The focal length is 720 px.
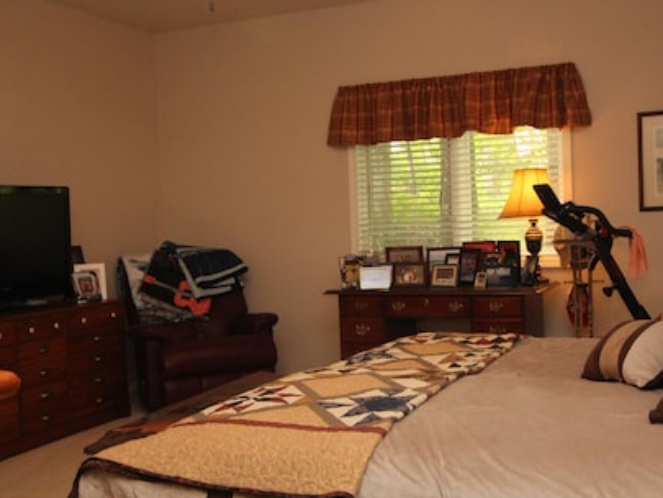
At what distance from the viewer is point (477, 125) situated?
4.79m

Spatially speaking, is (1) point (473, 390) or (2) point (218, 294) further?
(2) point (218, 294)

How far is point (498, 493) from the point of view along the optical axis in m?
1.47

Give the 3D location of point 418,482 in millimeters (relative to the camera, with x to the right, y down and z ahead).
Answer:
(190, 509, 1561)

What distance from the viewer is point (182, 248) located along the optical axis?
17.9ft

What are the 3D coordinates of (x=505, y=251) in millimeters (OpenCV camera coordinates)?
(1110, 16, 4575)

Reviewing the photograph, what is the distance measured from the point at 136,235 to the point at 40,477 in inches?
94.6

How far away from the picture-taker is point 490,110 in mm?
4752

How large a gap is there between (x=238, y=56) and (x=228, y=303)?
1914 mm

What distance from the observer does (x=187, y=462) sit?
5.80 ft

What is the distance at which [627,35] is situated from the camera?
4.47 metres

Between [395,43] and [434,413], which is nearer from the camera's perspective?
[434,413]

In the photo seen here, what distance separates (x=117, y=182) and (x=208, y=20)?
1422mm

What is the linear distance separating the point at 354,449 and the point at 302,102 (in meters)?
4.09

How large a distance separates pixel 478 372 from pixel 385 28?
3.31 m

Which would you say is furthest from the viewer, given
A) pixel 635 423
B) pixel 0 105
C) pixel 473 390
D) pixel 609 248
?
pixel 0 105

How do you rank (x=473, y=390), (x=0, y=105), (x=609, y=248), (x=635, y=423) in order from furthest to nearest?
(x=0, y=105)
(x=609, y=248)
(x=473, y=390)
(x=635, y=423)

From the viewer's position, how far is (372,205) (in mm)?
5315

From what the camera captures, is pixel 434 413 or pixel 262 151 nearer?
pixel 434 413

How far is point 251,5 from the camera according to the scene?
5267mm

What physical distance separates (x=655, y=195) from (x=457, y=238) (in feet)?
4.34

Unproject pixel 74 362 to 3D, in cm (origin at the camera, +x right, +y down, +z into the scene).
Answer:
(-161, 71, 460)

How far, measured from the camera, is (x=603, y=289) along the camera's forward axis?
425cm
